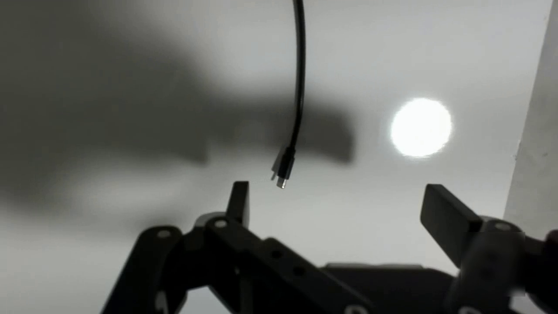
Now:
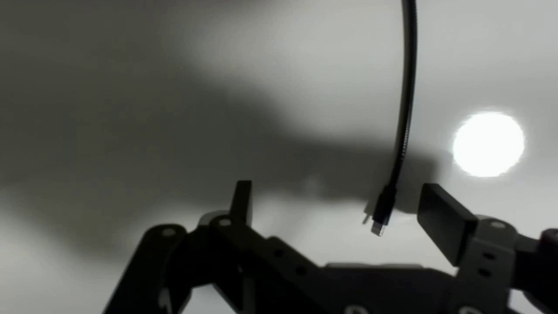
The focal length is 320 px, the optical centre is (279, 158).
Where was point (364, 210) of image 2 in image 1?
[271, 168]
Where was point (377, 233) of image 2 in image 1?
[280, 186]
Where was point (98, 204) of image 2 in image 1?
[26, 170]
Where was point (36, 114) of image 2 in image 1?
out of view
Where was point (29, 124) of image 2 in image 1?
out of view
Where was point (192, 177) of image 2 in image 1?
[118, 142]
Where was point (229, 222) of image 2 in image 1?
on the gripper
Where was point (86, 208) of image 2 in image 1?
[14, 174]
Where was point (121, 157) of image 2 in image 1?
[47, 124]
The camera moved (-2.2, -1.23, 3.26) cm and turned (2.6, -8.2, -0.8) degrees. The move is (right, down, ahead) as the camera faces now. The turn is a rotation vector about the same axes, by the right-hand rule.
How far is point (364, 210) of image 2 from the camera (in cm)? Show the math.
Same point in image 1: (271, 168)
Lens distortion: small
With the camera's turn undone = (271, 168) rotated by (-2.6, 8.2, 0.8) degrees = (317, 183)
Parallax in x = 317 - 364 = -47 px
Pixels from centre = 317 - 279 = 38 px
Depth = (focal length * move right - pixels from centre * move ahead) / parallax = (320 * (-2.2) - 38 * 3.26) / (-47) = (-704 - 123.88) / (-47) = -827.88 / (-47) = 17.6 cm
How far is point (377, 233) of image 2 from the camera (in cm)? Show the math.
Same point in image 1: (280, 186)
Lens distortion: small
With the camera's turn undone = (280, 186) rotated by (-2.6, 8.2, 0.8) degrees = (326, 201)
Parallax in x = 326 - 377 = -51 px
Pixels from centre = 326 - 279 = 47 px
Depth = (focal length * move right - pixels from centre * move ahead) / parallax = (320 * (-2.2) - 47 * 3.26) / (-51) = (-704 - 153.22) / (-51) = -857.22 / (-51) = 16.8 cm
